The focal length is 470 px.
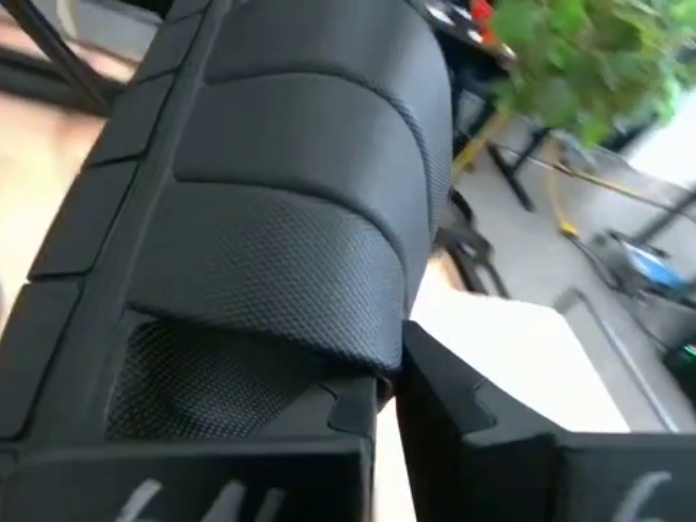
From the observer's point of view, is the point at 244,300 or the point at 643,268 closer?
the point at 244,300

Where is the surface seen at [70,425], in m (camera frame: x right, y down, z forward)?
(-0.047, 0.028, 0.078)

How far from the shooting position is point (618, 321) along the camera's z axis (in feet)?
9.229

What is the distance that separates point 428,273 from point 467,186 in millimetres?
2633

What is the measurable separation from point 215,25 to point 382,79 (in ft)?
0.154

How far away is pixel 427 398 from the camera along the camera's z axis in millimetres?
74

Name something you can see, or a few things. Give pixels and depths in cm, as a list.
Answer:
- ribbed strap (292,189): 9.0 cm

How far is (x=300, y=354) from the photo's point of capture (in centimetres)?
8.1

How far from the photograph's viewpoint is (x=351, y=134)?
0.319ft

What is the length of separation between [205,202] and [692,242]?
4.801 metres

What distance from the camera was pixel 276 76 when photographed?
103 millimetres

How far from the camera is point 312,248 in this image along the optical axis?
0.282 feet

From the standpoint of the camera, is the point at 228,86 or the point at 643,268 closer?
the point at 228,86

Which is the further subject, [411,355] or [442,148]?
[442,148]

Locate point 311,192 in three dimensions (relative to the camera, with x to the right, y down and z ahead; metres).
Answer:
(-0.007, -0.013, 0.090)

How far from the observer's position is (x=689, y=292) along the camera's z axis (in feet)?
10.044

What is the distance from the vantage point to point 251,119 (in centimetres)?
9.9

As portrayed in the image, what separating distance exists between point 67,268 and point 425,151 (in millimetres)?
83
